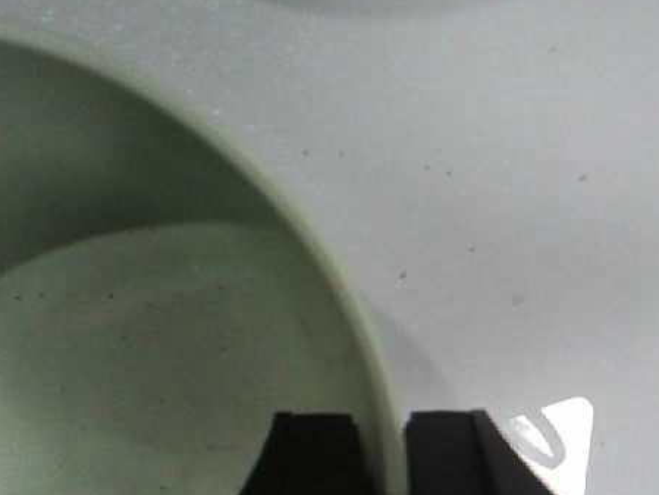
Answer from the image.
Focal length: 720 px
point x=389, y=215 distance from lens:
15 cm
point x=297, y=372 range from camera:
15 cm
point x=580, y=77 depth:
15 cm
